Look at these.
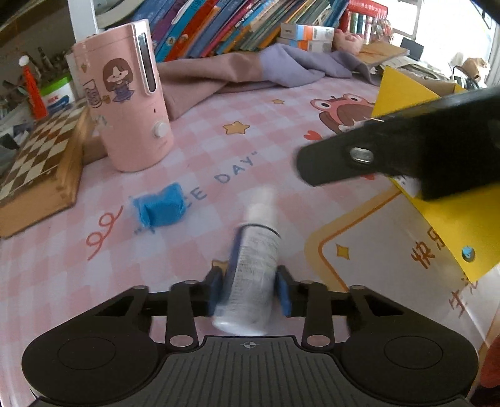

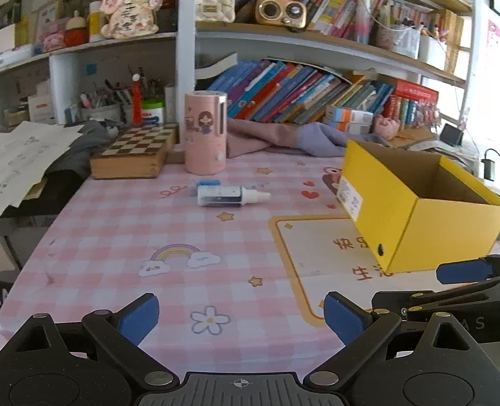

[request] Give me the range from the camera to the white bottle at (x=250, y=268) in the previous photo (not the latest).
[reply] 0.126 m.
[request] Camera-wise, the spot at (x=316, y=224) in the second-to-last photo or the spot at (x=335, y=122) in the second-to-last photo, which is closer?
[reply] The spot at (x=316, y=224) in the second-to-last photo.
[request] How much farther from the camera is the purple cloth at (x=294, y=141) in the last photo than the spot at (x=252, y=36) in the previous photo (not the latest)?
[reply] 0.261 m.
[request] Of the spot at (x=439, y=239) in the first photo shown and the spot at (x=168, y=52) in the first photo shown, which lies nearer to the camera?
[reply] The spot at (x=439, y=239) in the first photo shown.
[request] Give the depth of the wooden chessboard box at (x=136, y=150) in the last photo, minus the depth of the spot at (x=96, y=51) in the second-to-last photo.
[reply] 0.410 m.
